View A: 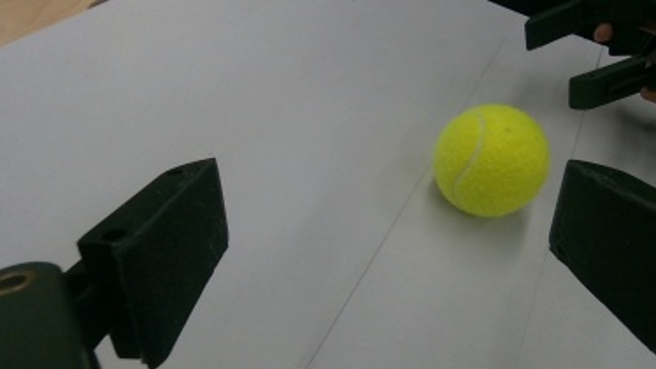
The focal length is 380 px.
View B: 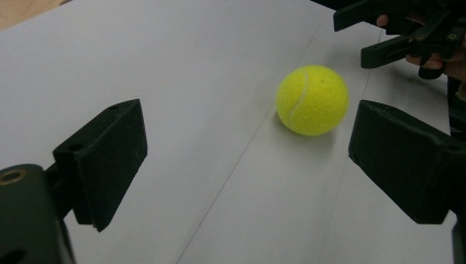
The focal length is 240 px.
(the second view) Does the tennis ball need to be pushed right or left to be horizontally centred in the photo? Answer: Left
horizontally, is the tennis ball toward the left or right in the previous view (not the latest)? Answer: Right
